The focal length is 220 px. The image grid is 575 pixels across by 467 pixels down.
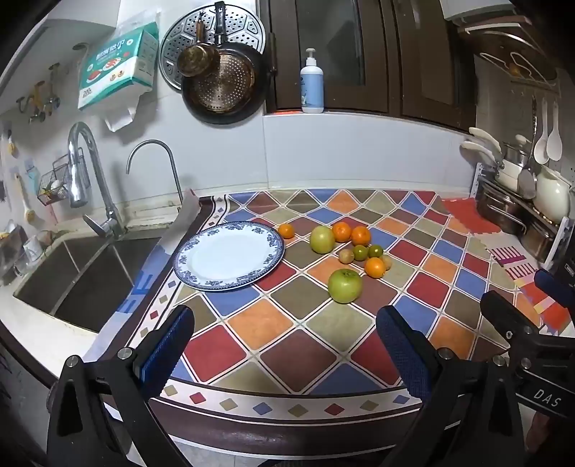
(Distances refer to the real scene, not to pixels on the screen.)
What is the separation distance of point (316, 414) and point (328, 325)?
12.5cm

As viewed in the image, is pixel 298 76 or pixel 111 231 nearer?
pixel 298 76

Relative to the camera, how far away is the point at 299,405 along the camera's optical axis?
0.622ft

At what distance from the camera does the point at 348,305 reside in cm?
30.8

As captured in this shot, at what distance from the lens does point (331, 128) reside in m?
0.52

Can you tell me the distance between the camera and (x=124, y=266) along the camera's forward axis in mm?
455

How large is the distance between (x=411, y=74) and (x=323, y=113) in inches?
13.84

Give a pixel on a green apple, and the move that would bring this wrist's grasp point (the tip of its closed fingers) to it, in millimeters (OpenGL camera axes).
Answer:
(345, 286), offset (84, -23, -162)

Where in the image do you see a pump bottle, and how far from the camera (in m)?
[312,83], 0.450 m

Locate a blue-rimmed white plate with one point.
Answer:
(230,255)

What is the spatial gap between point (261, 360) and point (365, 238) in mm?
291

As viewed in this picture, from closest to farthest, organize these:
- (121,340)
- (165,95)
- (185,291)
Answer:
(121,340) < (185,291) < (165,95)

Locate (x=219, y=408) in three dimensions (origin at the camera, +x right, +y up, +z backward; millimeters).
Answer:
(-72, -181, -185)

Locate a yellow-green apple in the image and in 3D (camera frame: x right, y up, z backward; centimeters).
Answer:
[322, 239], at (6.9, 0.9, -39.8)

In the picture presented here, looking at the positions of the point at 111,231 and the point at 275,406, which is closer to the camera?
the point at 275,406

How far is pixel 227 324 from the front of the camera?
0.947 feet

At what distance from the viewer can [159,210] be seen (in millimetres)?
624

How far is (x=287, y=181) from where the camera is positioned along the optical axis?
1.975 feet

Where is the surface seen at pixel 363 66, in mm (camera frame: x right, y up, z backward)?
(232, 523, -462)

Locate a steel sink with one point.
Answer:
(83,280)

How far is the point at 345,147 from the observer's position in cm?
54.4

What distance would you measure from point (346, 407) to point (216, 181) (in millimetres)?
606
